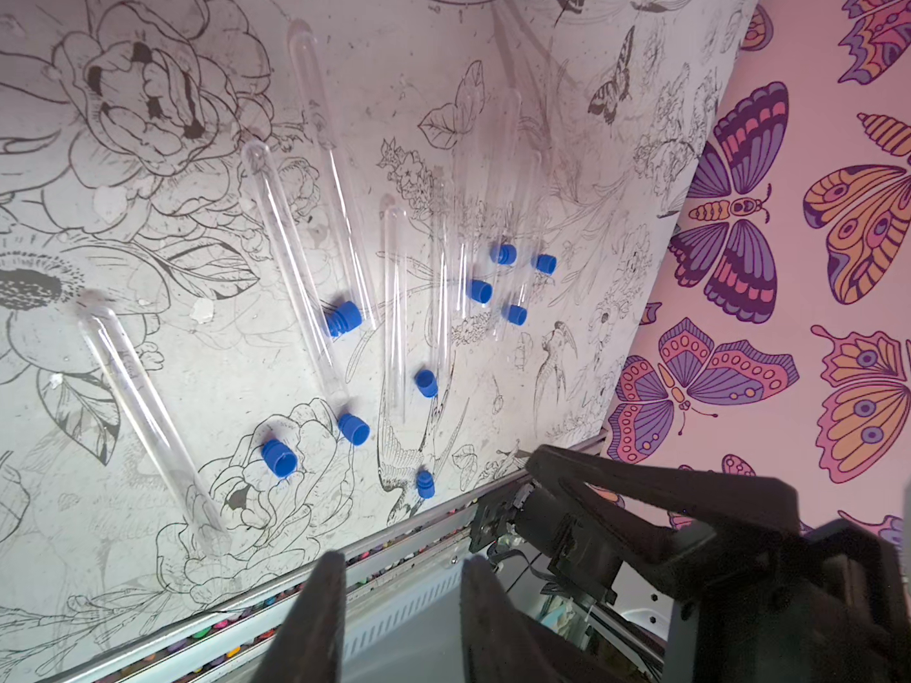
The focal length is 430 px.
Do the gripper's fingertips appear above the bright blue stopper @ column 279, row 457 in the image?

No.

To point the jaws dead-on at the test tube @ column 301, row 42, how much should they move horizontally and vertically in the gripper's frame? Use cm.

You'd move 4.9 cm left and 10.9 cm up.

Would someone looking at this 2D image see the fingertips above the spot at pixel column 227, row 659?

Yes.

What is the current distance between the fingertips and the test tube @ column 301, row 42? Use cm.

Something like 21.2 cm.

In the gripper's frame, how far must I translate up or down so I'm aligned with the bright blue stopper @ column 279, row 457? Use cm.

It's 8.4 cm down in the gripper's frame.

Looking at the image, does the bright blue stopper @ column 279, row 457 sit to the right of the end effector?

No

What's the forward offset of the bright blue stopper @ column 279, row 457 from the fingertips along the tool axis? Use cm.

It's 13.0 cm.

